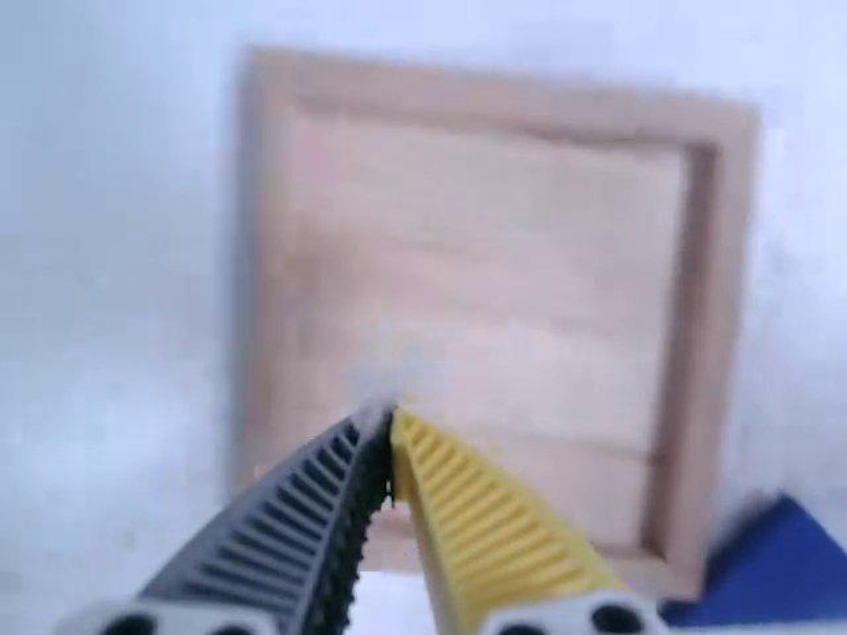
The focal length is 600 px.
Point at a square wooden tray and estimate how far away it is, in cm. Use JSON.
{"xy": [720, 318], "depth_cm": 15.6}
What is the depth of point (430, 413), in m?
0.16
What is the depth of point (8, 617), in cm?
16.0
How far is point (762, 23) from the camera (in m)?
0.15
